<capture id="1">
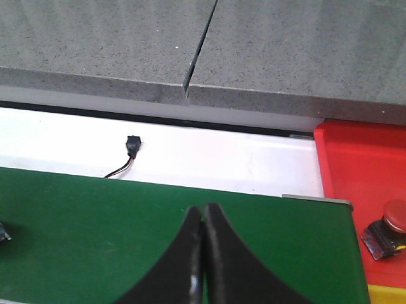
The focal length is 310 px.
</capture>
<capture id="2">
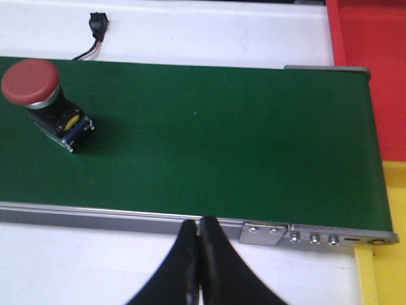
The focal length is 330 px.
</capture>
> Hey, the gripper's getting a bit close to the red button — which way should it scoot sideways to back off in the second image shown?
Right
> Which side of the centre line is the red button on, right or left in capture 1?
Right
